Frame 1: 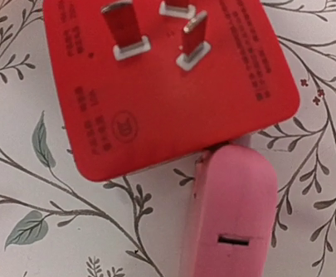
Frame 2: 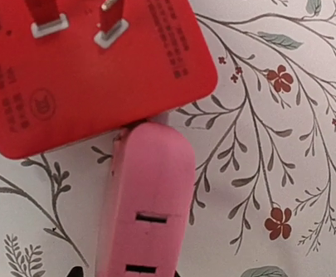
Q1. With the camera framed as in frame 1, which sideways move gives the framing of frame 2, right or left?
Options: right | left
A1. right

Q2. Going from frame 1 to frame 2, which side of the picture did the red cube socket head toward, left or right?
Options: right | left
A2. left

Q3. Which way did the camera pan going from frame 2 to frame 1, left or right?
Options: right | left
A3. left

